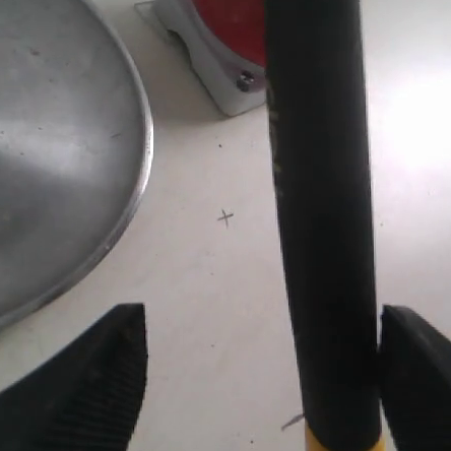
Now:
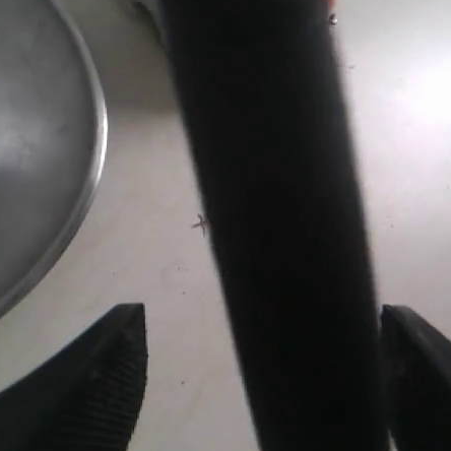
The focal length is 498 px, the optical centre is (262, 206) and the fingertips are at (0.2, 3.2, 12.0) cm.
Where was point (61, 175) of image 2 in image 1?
[118, 173]
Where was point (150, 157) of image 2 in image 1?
[186, 161]
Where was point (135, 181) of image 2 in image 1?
[174, 180]
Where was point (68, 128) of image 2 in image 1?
[122, 134]
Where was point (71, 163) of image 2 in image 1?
[126, 163]
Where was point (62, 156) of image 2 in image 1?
[118, 158]
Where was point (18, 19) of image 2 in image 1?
[80, 44]
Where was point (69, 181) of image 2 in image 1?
[125, 178]
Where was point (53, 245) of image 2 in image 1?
[111, 233]
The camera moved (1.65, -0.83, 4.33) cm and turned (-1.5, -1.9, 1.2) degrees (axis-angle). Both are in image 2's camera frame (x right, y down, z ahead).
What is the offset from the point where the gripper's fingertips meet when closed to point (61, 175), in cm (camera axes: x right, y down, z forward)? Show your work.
In image 1: (118, 173)
Lens distortion: small
Without the rotation = (118, 173) rotated by (1.5, 1.9, -1.2) degrees = (135, 163)
Parallax in x = 135 - 61 = 74 px
Pixels from centre = 135 - 262 = -127 px
Depth = (focal length · move right - pixels from centre · move ahead) / parallax = (498 · 1.65 - (-127) · 4.33) / 74 = (821.7 - (-549.91)) / 74 = 1371.61 / 74 = 18.5 cm
Right of the camera = (x - centre x) · depth / focal length = (61 - 262) · 18.5 / 498 = -7.5 cm
Down from the camera = (y - centre y) · depth / focal length = (175 - 206) · 18.5 / 498 = -1.2 cm
Offset = (right, down, depth) - fingertips = (-7.5, -1.2, 18.5) - (0.2, 3.2, 12.0) = (-7.7, -4.4, 6.5) cm
Between the fingers? no
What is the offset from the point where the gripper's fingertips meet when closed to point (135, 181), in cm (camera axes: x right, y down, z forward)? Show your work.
In image 1: (174, 180)
Lens distortion: small
Without the rotation = (174, 180) rotated by (1.5, 1.9, -1.2) degrees = (190, 169)
Parallax in x = 190 - 135 = 55 px
Pixels from centre = 190 - 262 = -72 px
Depth = (focal length · move right - pixels from centre · move ahead) / parallax = (498 · 1.65 - (-72) · 4.33) / 55 = (821.7 - (-311.76)) / 55 = 1133.46 / 55 = 20.6 cm
Right of the camera = (x - centre x) · depth / focal length = (135 - 262) · 20.6 / 498 = -5.3 cm
Down from the camera = (y - centre y) · depth / focal length = (181 - 206) · 20.6 / 498 = -1.0 cm
Offset = (right, down, depth) - fingertips = (-5.3, -1.0, 20.6) - (0.2, 3.2, 12.0) = (-5.5, -4.2, 8.6) cm
Between the fingers? no
